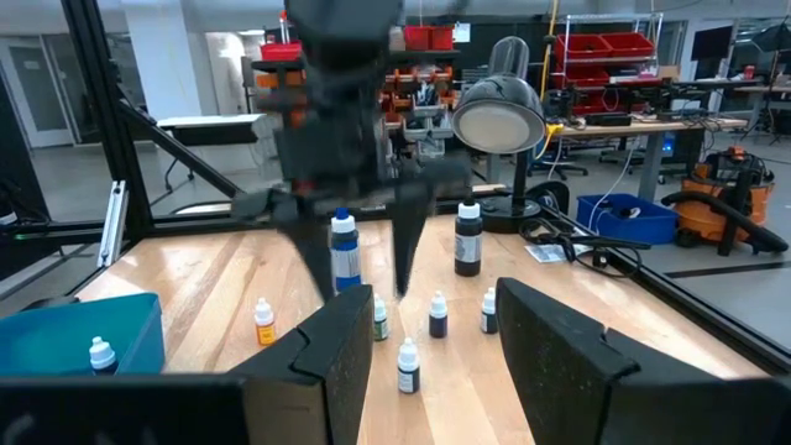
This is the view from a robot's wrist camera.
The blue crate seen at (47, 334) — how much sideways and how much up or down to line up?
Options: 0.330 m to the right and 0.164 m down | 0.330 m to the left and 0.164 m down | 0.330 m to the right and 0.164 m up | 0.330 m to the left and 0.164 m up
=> 0.330 m to the left and 0.164 m down
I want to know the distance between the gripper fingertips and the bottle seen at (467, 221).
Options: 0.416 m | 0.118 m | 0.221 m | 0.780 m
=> 0.416 m
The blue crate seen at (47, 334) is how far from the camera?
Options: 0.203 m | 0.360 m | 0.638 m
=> 0.360 m
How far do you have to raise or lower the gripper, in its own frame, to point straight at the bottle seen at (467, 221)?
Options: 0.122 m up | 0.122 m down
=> 0.122 m down
